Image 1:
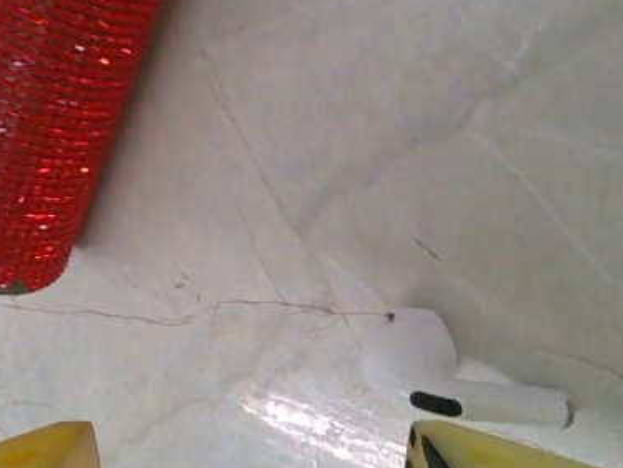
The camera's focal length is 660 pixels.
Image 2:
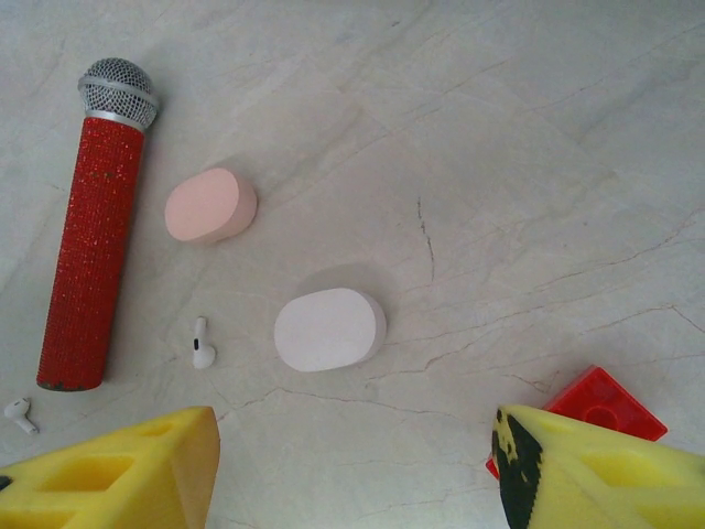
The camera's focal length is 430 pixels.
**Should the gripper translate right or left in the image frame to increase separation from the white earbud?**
right

